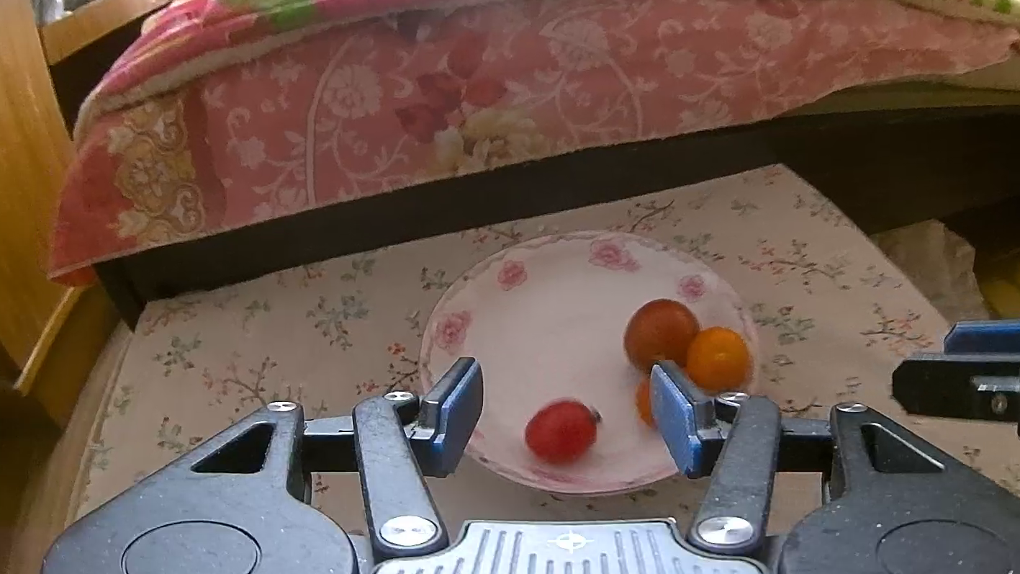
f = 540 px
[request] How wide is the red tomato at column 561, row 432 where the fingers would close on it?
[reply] 33 millimetres
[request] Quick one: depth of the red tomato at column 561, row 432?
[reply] 238 millimetres
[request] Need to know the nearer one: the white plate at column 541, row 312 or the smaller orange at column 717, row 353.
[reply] the smaller orange
